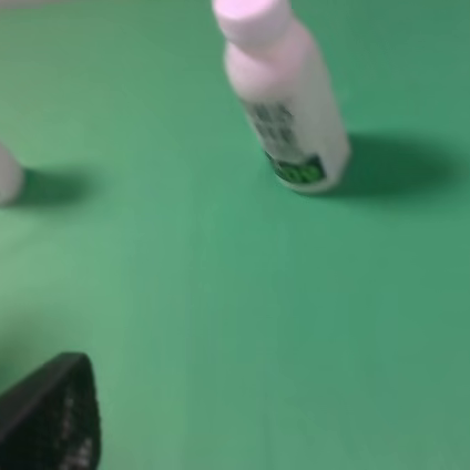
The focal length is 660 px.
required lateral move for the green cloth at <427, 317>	right
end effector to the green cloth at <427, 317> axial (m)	0.25
